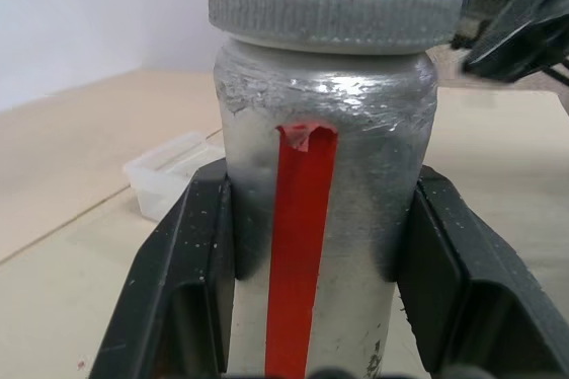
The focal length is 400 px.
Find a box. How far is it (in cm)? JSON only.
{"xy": [167, 174], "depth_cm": 28.4}
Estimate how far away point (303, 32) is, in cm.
6.1
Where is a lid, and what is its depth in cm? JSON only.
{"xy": [335, 7], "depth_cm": 5.9}
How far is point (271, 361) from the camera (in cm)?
8.3
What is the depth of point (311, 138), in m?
0.064
